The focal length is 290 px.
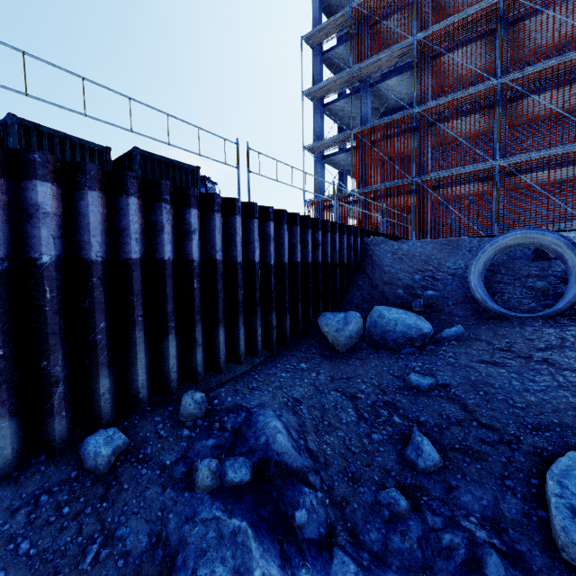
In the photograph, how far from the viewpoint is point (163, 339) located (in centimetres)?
461

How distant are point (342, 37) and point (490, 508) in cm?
3350

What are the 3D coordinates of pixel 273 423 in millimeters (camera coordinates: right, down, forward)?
(-208, 1901, 4043)

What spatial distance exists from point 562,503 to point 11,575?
5.41 meters

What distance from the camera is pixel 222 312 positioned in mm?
5449

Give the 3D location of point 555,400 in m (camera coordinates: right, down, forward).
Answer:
(4.18, 1.75, 4.50)

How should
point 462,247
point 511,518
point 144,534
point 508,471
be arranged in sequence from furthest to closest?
1. point 462,247
2. point 508,471
3. point 511,518
4. point 144,534

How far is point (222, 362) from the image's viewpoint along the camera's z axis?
18.0 ft

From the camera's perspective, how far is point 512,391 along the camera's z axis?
4.82 metres

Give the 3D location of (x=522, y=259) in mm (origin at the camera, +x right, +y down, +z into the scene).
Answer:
(8020, -970, 9852)

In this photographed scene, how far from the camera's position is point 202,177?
1500cm

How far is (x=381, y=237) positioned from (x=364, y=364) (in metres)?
6.78

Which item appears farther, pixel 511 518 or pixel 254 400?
pixel 254 400

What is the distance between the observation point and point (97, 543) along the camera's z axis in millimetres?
2832

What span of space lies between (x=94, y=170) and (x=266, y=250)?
3.46 m

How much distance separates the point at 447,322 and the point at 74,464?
26.1 ft

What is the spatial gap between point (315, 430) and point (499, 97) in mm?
18399

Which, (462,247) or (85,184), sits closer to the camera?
(85,184)

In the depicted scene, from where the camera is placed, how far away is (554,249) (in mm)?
7758

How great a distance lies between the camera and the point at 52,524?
9.50 feet

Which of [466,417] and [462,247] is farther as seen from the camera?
[462,247]

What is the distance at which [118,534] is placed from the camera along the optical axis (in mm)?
2918

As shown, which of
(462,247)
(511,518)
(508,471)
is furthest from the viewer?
(462,247)
